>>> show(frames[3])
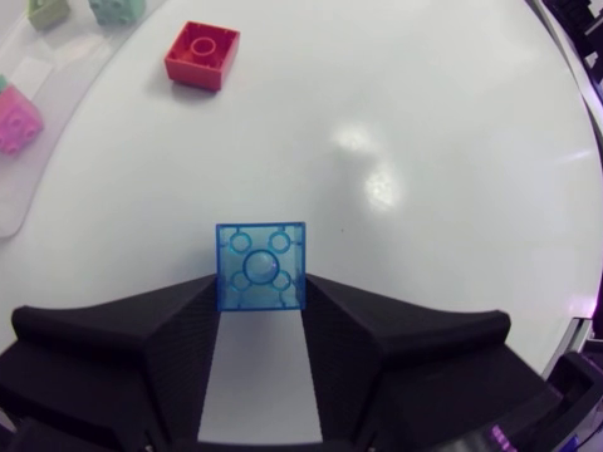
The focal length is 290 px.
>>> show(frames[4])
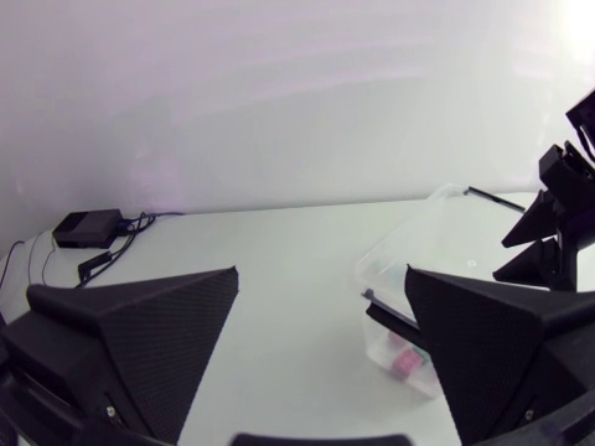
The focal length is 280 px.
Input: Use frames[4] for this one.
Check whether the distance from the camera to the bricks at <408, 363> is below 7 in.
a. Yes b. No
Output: b.
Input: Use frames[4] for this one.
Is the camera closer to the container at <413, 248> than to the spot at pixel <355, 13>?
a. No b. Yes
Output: b.
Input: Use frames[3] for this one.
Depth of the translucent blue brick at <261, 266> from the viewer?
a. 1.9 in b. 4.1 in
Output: b.
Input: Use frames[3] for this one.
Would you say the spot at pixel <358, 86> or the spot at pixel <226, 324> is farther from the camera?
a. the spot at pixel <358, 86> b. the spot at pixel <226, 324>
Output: a.
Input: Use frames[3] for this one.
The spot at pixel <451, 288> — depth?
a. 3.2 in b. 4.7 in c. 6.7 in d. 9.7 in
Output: c.
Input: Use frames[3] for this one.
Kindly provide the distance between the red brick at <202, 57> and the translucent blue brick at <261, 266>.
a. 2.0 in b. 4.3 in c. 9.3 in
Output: b.
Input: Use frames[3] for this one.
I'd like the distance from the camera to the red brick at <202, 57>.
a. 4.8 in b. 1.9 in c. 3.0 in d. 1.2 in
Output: a.
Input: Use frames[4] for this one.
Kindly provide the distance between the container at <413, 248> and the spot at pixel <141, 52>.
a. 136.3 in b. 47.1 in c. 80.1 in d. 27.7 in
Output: d.
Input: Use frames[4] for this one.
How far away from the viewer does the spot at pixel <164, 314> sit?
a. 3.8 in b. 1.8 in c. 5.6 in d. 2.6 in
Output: d.
